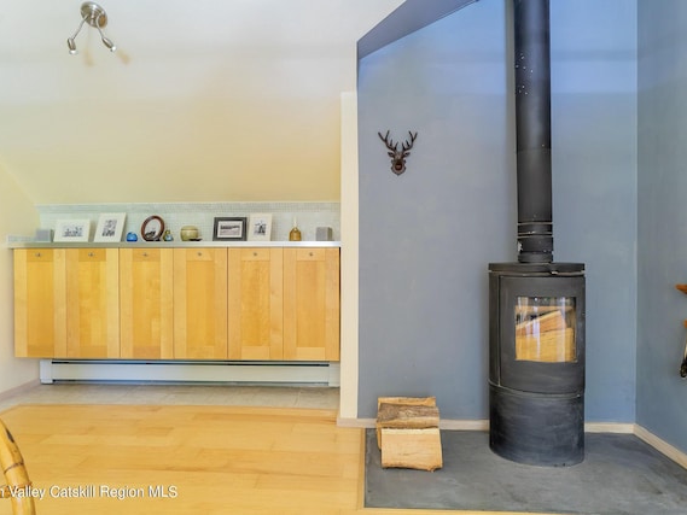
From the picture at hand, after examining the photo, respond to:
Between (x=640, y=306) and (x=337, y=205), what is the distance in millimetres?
2114

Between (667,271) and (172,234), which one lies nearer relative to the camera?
(667,271)

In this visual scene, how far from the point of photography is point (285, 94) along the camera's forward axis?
2.52 meters

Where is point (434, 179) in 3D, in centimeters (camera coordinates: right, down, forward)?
(54, -47, 241)

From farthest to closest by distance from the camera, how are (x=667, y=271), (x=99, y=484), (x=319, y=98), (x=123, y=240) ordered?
1. (x=123, y=240)
2. (x=319, y=98)
3. (x=667, y=271)
4. (x=99, y=484)

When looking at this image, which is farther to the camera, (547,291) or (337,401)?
(337,401)

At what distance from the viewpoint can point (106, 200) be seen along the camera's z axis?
329cm

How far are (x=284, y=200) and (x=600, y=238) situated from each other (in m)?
2.21

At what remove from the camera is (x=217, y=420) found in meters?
2.49

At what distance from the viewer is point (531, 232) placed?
2.05m

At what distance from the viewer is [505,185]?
94.1 inches

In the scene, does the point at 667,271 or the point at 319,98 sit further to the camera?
the point at 319,98

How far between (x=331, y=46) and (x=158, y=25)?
0.95m

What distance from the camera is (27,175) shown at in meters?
3.04

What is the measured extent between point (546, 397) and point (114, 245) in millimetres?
3005

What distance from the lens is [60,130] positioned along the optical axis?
2780mm

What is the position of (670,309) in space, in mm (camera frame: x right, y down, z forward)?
(1677, 266, 2076)

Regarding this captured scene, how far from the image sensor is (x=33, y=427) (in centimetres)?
236

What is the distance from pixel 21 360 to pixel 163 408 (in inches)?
53.0

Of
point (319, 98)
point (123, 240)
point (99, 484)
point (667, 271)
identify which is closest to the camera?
point (99, 484)

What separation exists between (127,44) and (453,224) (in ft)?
7.08

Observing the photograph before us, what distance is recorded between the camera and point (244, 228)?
326cm

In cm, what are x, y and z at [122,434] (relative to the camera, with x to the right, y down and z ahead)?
(-125, 101, 226)
